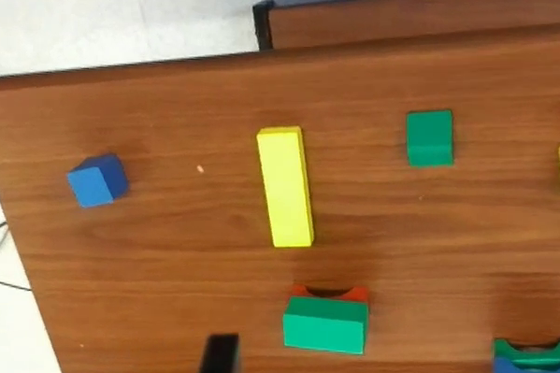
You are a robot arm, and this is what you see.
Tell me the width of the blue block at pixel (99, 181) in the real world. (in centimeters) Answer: 4.0
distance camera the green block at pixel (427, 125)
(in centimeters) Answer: 46.0
